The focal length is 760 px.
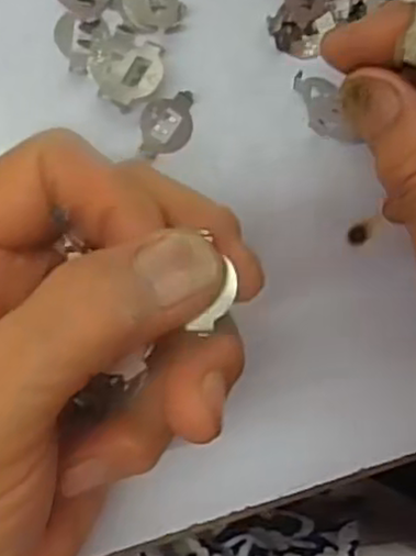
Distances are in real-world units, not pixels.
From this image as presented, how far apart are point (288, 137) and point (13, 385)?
0.128 metres

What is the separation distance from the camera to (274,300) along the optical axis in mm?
245

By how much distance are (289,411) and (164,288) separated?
103mm

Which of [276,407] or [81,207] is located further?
[276,407]

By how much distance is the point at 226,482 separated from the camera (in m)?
0.243

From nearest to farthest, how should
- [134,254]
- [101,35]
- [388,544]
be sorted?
1. [134,254]
2. [101,35]
3. [388,544]

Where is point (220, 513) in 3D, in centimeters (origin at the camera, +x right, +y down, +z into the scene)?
(0.4, 7.3, 24.2)

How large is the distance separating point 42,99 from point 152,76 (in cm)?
3.4

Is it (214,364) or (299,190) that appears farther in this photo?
(299,190)

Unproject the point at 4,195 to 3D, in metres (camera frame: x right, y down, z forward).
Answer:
(-0.047, -0.019, 0.177)

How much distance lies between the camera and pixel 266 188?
0.239m

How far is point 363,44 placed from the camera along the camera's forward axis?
7.80 inches

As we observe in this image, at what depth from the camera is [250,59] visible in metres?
0.236

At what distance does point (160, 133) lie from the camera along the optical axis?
0.231 m

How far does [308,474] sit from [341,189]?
0.297 feet

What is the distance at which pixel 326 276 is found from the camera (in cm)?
24.5

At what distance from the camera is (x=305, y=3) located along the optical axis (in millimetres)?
234

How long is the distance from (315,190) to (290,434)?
78 millimetres

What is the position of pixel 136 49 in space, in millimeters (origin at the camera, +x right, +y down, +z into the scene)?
(-22, -69, 227)

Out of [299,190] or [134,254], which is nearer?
[134,254]

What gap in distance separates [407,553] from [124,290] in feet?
0.609

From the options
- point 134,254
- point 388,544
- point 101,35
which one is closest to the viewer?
point 134,254

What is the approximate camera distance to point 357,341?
247mm
